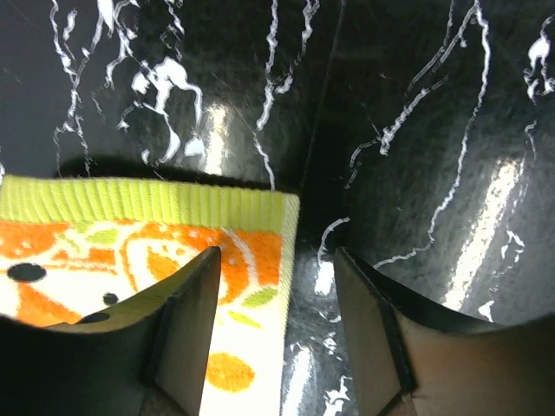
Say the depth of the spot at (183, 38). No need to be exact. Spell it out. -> Thirteen centimetres
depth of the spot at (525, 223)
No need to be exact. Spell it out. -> Thirteen centimetres
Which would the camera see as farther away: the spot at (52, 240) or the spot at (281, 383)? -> The spot at (281, 383)
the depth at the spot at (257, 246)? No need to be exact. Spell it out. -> Fifteen centimetres
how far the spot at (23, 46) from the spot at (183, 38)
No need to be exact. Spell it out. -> Seven centimetres
